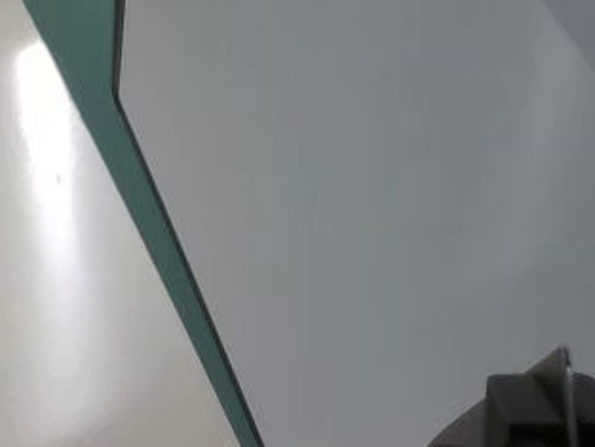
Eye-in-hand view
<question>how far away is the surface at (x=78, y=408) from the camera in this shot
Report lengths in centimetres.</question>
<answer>123.6</answer>
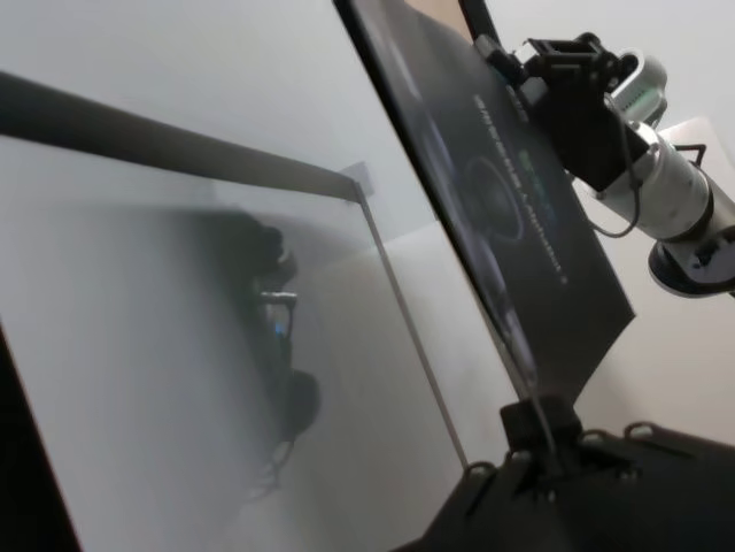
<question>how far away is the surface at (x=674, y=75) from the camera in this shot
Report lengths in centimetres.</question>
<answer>153.5</answer>
